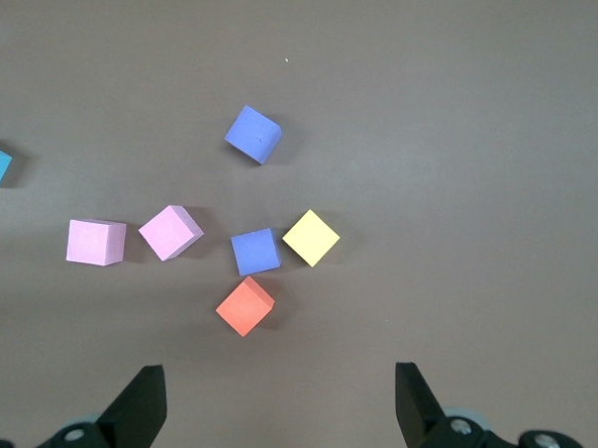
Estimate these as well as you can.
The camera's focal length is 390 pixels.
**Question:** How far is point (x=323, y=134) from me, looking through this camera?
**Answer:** 63.0 cm

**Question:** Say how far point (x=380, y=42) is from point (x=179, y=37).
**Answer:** 32.4 cm

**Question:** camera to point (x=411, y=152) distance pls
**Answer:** 62.4 cm

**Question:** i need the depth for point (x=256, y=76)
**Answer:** 63.2 cm

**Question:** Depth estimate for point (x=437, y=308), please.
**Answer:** 62.9 cm

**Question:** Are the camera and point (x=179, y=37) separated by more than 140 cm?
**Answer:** no

